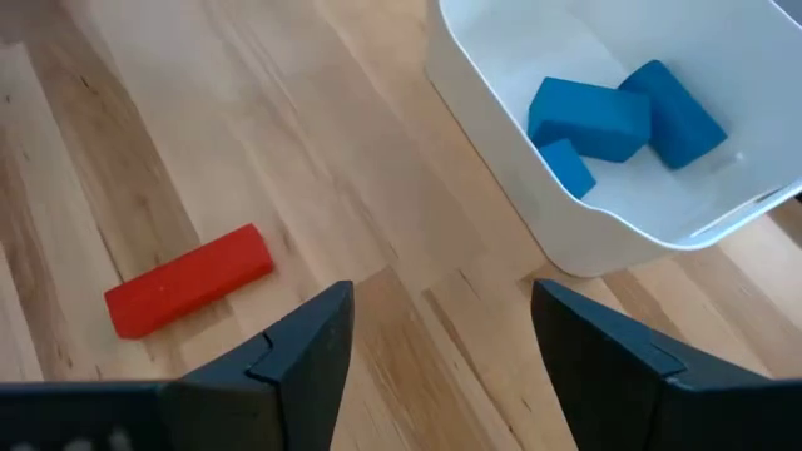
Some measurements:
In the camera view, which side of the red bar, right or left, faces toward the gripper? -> Right
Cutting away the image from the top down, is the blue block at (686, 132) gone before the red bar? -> Yes
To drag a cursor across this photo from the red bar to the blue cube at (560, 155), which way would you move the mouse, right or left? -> Right
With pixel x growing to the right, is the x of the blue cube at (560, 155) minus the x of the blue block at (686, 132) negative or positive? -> Negative
